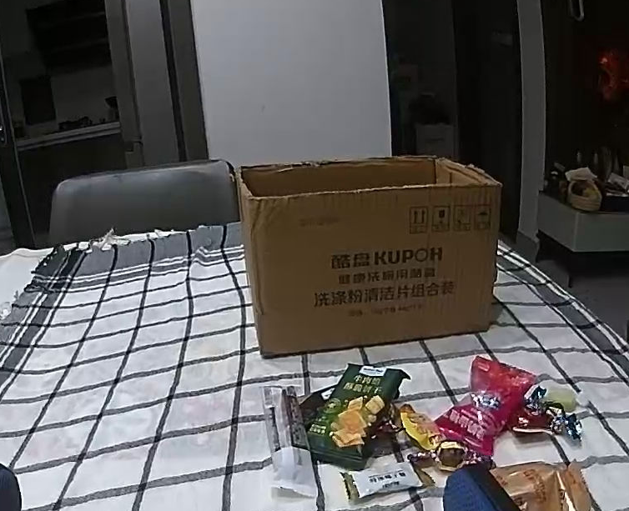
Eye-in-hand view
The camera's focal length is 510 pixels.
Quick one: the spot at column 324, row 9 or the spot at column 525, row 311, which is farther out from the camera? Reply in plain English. The spot at column 324, row 9, it's more distant.
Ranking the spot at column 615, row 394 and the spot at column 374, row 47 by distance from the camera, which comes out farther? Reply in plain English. That would be the spot at column 374, row 47.
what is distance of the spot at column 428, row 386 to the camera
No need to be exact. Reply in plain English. The camera is 42 cm from the spot at column 428, row 386.
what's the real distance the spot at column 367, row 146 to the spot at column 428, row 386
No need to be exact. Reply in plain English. I get 133 cm.
